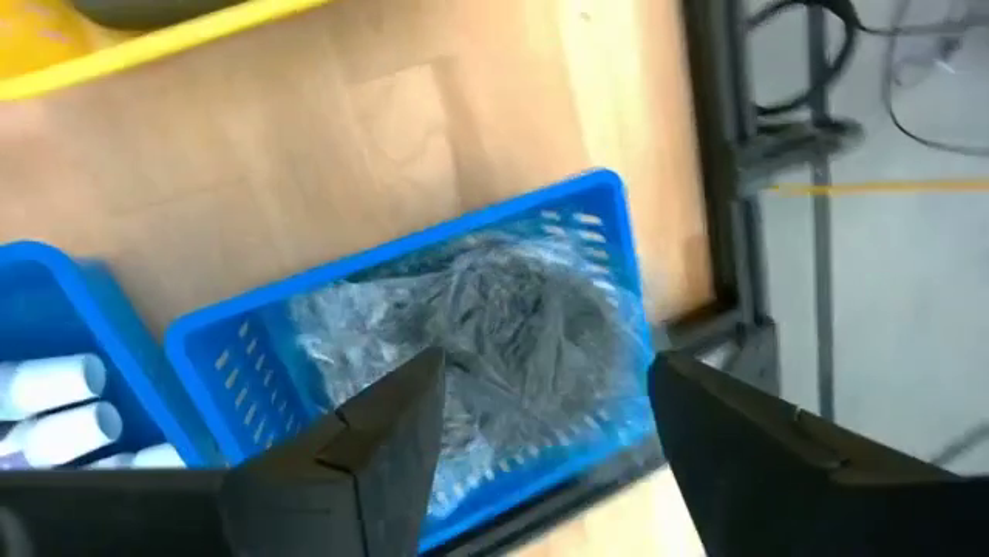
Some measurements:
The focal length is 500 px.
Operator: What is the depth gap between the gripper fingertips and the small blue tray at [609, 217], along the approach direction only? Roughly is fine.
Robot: 3 inches
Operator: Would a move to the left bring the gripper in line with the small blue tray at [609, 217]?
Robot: no
